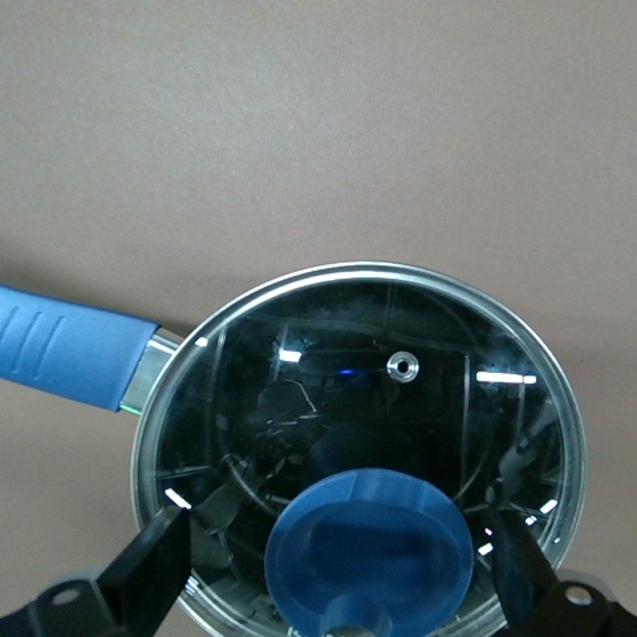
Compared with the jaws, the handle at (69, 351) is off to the left.
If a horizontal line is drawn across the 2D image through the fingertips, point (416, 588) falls below it.
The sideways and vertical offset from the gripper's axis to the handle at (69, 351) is 9.9cm left and 5.1cm up.
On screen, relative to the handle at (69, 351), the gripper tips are lower.
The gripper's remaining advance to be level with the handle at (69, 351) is 2.3cm.
